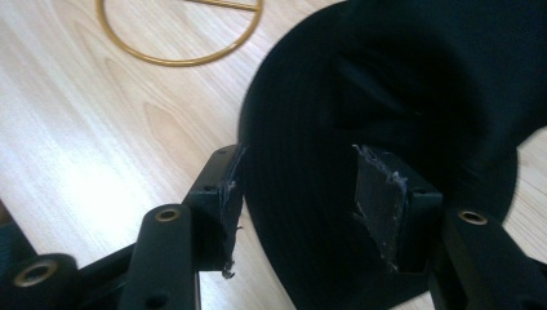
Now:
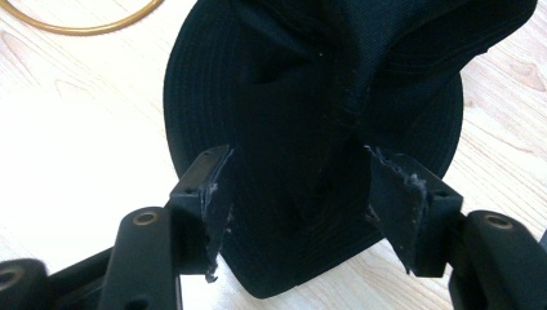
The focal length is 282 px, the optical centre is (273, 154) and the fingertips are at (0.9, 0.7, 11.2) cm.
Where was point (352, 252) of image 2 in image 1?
[408, 297]
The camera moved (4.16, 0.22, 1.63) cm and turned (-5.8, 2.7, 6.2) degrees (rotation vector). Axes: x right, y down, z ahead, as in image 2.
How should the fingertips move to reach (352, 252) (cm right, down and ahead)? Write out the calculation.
Same point in image 1: (408, 297)
Lens distortion: small
Without the rotation = (408, 297) rotated by (5.8, -2.7, -6.2) degrees = (399, 247)
Disparity in x = 399 - 352 = 47 px
Pixels from centre = 399 - 273 = 126 px
Depth = (focal length × move right - pixels from centre × move ahead) / disparity = (282 × 4.16 - 126 × 1.63) / 47 = (1173.12 - 205.38) / 47 = 967.74 / 47 = 20.6 cm
Right of the camera = (x - centre x) × depth / focal length = (352 - 273) × 20.6 / 282 = 5.8 cm
Down from the camera = (y - centre y) × depth / focal length = (252 - 154) × 20.6 / 282 = 7.2 cm
Offset = (right, down, depth) - fingertips = (5.8, 7.2, 20.6) - (0.9, 0.7, 11.2) = (4.9, 6.5, 9.4) cm
Would closing now pinch that exact spot? no
